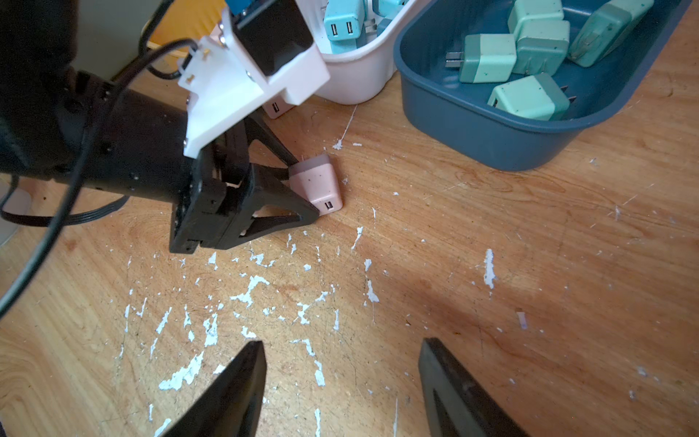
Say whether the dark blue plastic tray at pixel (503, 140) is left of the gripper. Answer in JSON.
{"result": false}
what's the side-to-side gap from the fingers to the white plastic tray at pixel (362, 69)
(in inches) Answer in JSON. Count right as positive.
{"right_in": 0.7}
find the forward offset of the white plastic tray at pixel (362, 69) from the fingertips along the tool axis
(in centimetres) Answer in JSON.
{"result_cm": 20.4}
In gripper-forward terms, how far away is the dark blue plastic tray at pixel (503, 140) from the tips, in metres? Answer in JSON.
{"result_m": 0.119}
